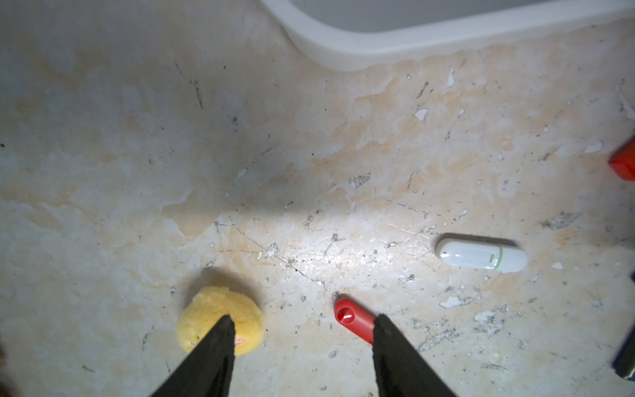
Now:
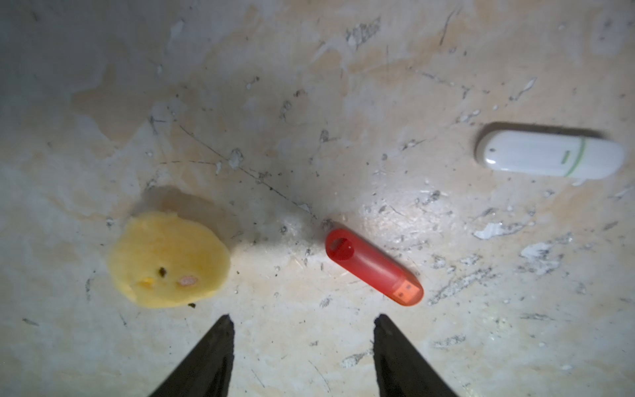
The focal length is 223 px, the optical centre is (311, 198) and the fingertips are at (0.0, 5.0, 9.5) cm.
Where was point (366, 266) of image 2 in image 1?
[364, 328]
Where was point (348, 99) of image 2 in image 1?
[350, 216]
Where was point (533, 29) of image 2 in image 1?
[462, 182]
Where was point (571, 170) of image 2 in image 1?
[497, 266]
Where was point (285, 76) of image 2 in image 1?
[310, 201]
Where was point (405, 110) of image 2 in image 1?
[387, 224]
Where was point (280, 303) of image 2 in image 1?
[298, 354]
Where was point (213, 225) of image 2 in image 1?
[252, 295]
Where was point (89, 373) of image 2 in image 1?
out of view
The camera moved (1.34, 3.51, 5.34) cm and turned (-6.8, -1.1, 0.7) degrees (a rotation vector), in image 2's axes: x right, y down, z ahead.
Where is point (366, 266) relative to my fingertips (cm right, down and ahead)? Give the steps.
Match in image 1: (364, 328)
Lens distortion: small, but non-square pixels can throw off triangulation
Depth by eye ≈ 12.0 cm
Right of the camera ≈ 3.0 cm
Down from the camera ≈ 3.5 cm
Offset = (right, down, depth) - fingertips = (3.0, 3.5, 12.0) - (0.0, 5.0, 9.5) = (3.0, -1.5, 2.5) cm
Would the fingertips close on that exact spot? no
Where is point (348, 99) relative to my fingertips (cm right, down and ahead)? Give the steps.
Match in image 1: (350, 216)
Lens distortion: small, but non-square pixels can throw off triangulation
Depth by eye ≈ 10.1 cm
Right of the camera ≈ 1.7 cm
Down from the camera ≈ -4.2 cm
Offset = (right, down, depth) - fingertips = (1.7, -4.2, 10.1) - (0.0, 5.0, 9.5) = (1.7, -9.2, 0.6) cm
Would the fingertips close on that exact spot? no
